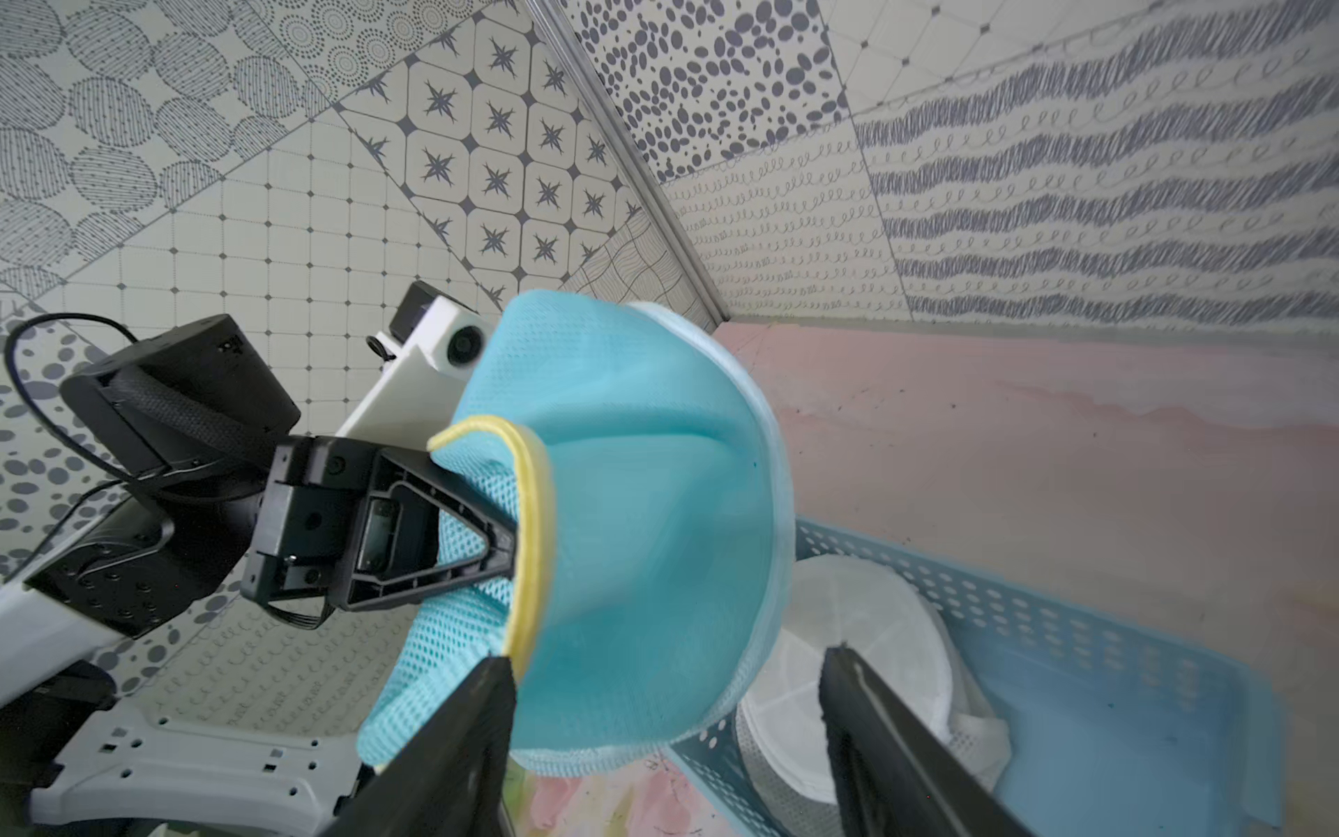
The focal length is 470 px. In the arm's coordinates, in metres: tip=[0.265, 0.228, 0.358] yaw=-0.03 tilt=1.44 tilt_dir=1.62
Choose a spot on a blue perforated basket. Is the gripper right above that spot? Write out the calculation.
Blue perforated basket: pixel (1146, 725)
Spot straight below the gripper: below the image
Offset right in the image ≈ 0.149 m
Offset up in the image ≈ 0.089 m
Image right, in the arm's axes = (cos(yaw), sin(yaw)) = (cos(-0.03), sin(-0.03)) = (1.000, -0.030)
Image up, in the arm's axes = (-sin(yaw), cos(yaw)) = (0.030, 1.000)
Move = offset right × image right + offset up × image up = 0.149 × (1.000, -0.030) + 0.089 × (0.030, 1.000) = (0.152, 0.085) m
Target = tip + move = (0.265, 0.228) + (0.152, 0.085) = (0.417, 0.313) m
Distance to move = √(0.152² + 0.085²) = 0.174 m
Lined up (within 0.02 m)? 0.174 ≥ 0.02, so no
